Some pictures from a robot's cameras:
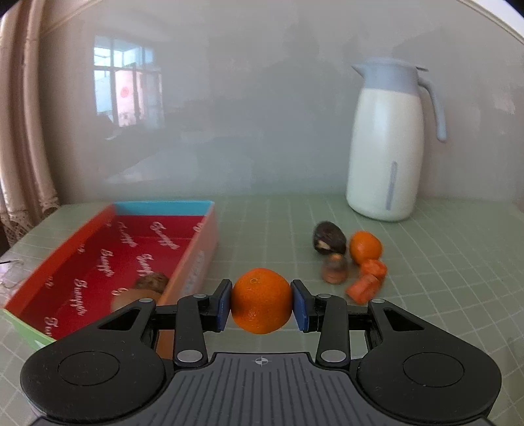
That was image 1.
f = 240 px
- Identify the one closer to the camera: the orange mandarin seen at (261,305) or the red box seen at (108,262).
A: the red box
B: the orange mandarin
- B
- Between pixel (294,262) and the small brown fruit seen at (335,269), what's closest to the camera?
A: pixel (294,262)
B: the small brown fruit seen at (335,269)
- B
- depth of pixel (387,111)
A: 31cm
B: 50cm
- A
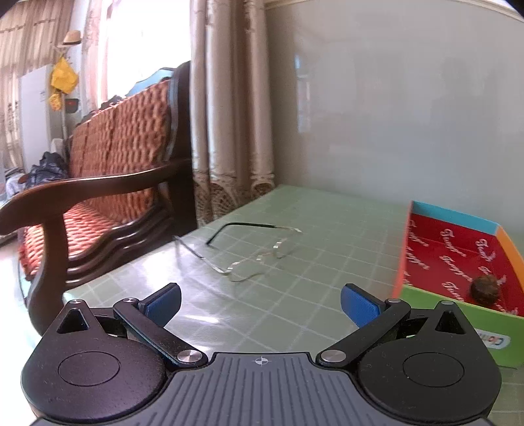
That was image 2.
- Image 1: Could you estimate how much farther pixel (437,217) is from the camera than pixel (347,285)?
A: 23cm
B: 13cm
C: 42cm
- B
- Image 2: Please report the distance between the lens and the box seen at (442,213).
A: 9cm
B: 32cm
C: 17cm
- B
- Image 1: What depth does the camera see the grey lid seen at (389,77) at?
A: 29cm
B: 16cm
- A
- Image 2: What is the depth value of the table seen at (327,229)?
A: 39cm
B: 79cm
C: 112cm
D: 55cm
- A
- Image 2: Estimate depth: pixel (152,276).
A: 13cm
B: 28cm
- B
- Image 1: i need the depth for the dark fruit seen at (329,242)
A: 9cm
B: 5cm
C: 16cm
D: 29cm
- D
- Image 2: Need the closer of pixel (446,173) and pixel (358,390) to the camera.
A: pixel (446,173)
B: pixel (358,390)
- B
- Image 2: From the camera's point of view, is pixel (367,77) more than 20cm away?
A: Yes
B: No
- A
